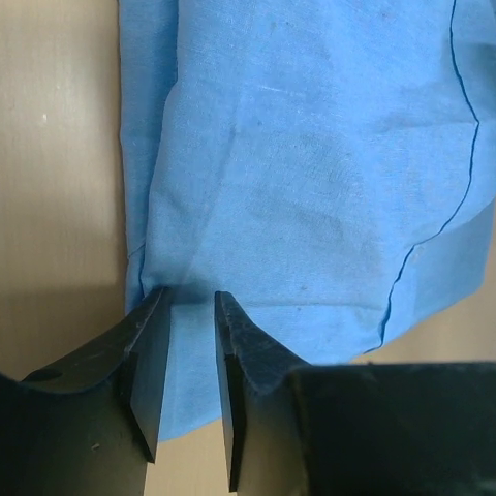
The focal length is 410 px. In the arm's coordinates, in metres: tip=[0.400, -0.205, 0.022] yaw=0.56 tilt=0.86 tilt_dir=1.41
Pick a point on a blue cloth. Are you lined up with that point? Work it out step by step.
Blue cloth: at (317, 145)
Where the gripper would land if lowered vertically: (190, 297)
Offset right in the image ≈ 0.048 m
Offset up in the image ≈ 0.055 m
Image right, in the arm's axes = (cos(yaw), sin(yaw)) = (cos(0.56), sin(0.56)) = (0.847, 0.531)
Image up, in the arm's axes = (-sin(yaw), cos(yaw)) = (-0.531, 0.847)
Move = offset right × image right + offset up × image up = 0.048 × (0.847, 0.531) + 0.055 × (-0.531, 0.847) = (0.011, 0.072) m
Goal = tip + move = (0.400, -0.205) + (0.011, 0.072) = (0.411, -0.133) m
Distance to move = √(0.011² + 0.072²) = 0.073 m
Lined up (within 0.02 m)? 0.073 ≥ 0.02, so no
